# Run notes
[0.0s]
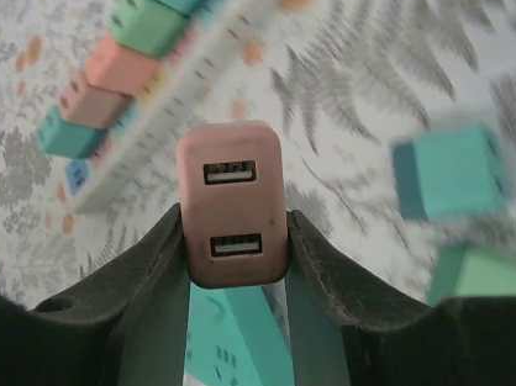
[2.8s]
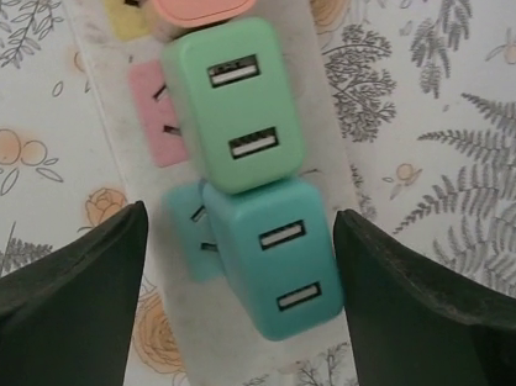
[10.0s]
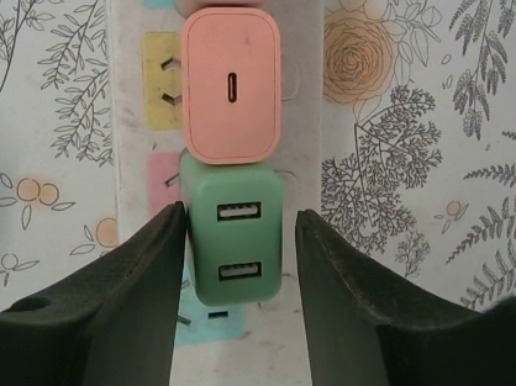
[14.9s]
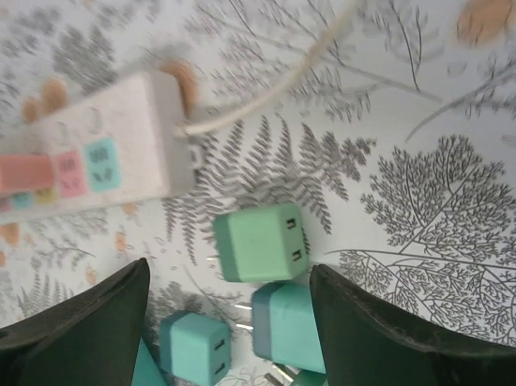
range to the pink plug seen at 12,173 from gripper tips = 0.208m
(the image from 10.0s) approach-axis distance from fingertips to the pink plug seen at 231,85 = 0.019m
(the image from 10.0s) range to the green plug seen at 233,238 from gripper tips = 0.013m
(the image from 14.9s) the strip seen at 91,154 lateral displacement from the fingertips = 0.101m left
